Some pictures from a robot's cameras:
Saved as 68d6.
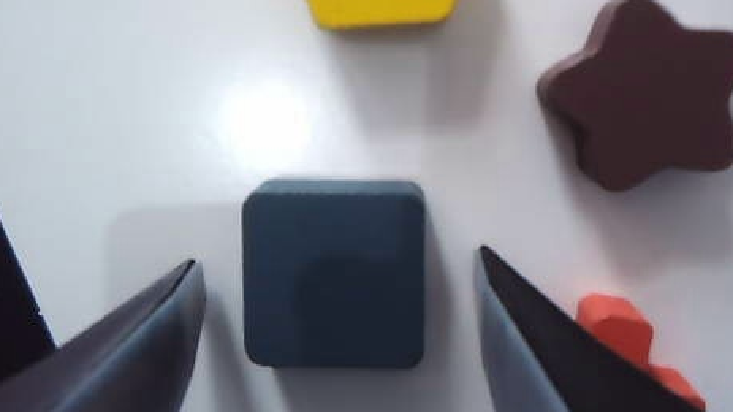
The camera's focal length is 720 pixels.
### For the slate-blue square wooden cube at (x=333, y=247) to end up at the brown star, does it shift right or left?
right

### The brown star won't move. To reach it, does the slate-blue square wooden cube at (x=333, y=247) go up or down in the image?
up

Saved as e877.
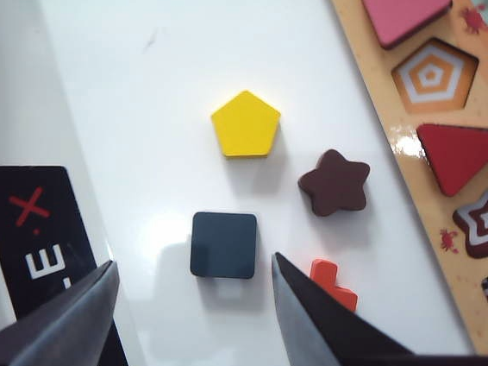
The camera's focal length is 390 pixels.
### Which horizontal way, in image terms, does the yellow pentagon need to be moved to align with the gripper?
left

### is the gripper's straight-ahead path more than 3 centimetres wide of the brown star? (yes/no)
Yes.

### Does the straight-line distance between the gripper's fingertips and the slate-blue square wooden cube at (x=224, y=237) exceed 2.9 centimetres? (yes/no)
Yes.

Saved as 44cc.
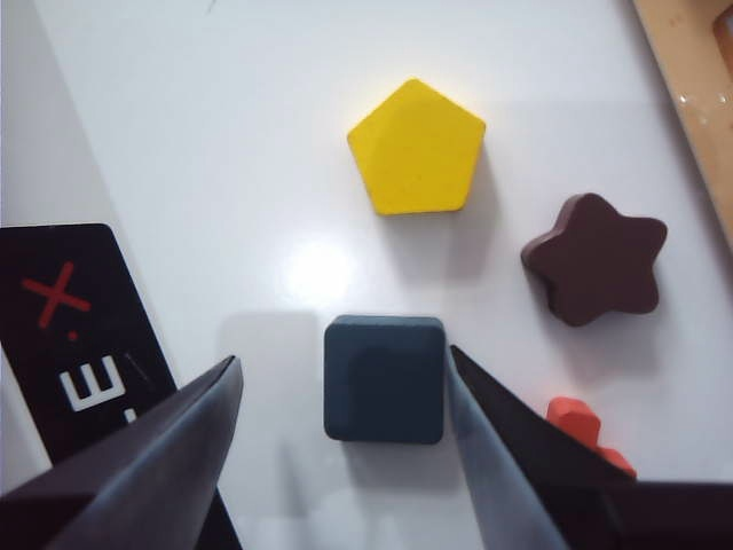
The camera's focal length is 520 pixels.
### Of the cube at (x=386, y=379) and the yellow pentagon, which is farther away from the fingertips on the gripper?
yellow pentagon

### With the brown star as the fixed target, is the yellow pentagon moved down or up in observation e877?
down

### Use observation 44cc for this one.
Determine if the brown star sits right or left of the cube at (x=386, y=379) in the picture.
right

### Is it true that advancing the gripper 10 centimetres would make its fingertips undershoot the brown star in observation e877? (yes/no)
No.

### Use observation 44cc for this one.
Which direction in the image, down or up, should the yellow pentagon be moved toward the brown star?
down

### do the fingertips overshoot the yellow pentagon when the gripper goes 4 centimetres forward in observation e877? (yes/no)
No.

